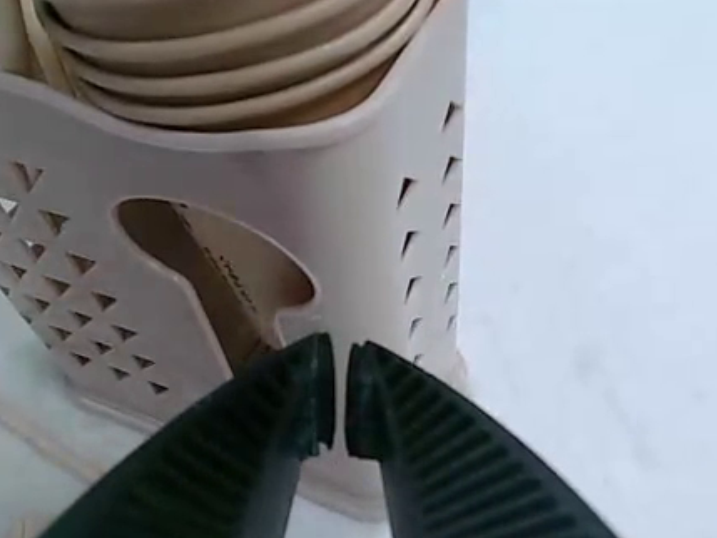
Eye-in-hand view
Estimate how far from the lens the spot at pixel (610, 65) is. Tell me briefly.
0.374 meters.
From the camera's point of view, is the spot at pixel (325, 503) more than 0.1 meters away?
Yes
I want to know how far the spot at pixel (667, 314) is from the camera. Answer in a sentence.
Its depth is about 0.278 meters.
Depth to the spot at pixel (35, 106), please. Tell me briefly.
About 0.144 meters from the camera.
At what distance from the camera does the spot at pixel (254, 57) appear? Answer in a sentence.
I'd estimate 0.118 meters.
Which is closest to the camera between the spot at pixel (91, 281) and the spot at pixel (639, 141)? Answer in a sentence.
Pretty sure it's the spot at pixel (91, 281).
How far is the spot at pixel (254, 57) to the spot at pixel (667, 314)? Tell me briefly.
Somewhere around 0.213 meters.
